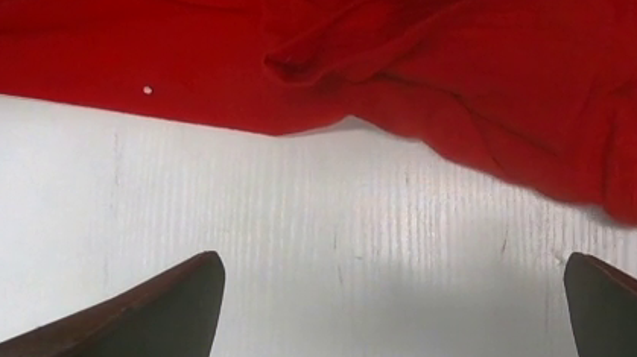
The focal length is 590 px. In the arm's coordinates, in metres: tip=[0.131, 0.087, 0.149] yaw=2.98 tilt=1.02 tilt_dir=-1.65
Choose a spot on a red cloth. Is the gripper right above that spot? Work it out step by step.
Red cloth: at (560, 47)
Going straight down, the gripper lands at: (436, 274)
Gap right in the picture: about 0.061 m
Gap up in the picture: about 0.105 m
Picture right, in the arm's axes = (cos(yaw), sin(yaw)) = (cos(2.98), sin(2.98)) = (-0.987, 0.161)
Picture up, in the arm's axes = (-sin(yaw), cos(yaw)) = (-0.161, -0.987)
Move = gap right * picture right + gap up * picture up = 0.061 * (-0.987, 0.161) + 0.105 * (-0.161, -0.987) = (-0.077, -0.094) m
New position = tip + move = (0.131, 0.087) + (-0.077, -0.094) = (0.054, -0.007) m
Length of the move = sqrt((-0.077)^2 + (-0.094)^2) = 0.122 m
Lined up (within 0.02 m)? 0.122 >= 0.02, so no
